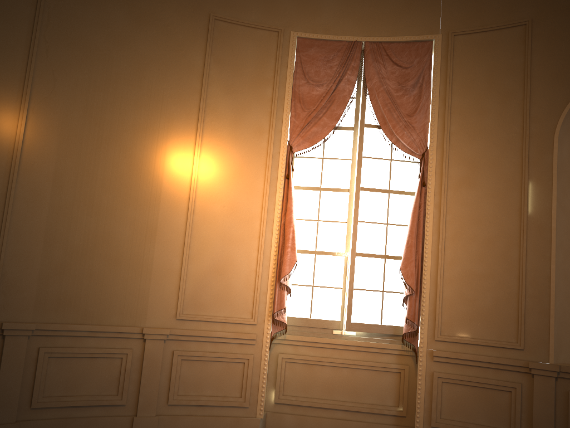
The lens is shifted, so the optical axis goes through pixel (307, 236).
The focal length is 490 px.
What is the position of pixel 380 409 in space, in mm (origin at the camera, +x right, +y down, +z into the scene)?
(655, 1559, 4452)

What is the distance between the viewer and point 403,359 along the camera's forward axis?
14.8 feet

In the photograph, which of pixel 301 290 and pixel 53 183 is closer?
pixel 53 183

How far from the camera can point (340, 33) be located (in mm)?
4779

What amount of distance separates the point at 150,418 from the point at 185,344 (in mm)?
646

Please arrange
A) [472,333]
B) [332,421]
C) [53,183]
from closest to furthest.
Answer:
[53,183], [472,333], [332,421]

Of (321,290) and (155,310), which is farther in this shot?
(321,290)

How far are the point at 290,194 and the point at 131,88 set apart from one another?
5.40 ft

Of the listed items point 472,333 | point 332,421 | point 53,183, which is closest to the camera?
point 53,183

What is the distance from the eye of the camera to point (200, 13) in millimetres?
4563

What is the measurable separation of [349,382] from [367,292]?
0.83 metres

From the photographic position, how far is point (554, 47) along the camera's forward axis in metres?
4.14

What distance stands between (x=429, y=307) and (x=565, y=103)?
2015 millimetres

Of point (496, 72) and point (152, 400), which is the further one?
point (496, 72)

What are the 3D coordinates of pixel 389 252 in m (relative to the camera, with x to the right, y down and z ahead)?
(0.76, 0.15, 4.61)

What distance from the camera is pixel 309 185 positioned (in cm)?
483

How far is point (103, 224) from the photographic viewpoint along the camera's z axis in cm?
406

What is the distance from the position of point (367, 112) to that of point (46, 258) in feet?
10.1

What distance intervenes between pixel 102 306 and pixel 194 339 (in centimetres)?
80

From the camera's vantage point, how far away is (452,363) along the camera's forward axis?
4.15 meters

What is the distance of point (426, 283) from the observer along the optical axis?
431 centimetres

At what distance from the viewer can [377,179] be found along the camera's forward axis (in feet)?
15.4

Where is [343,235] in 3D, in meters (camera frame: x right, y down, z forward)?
(0.34, -0.01, 4.73)
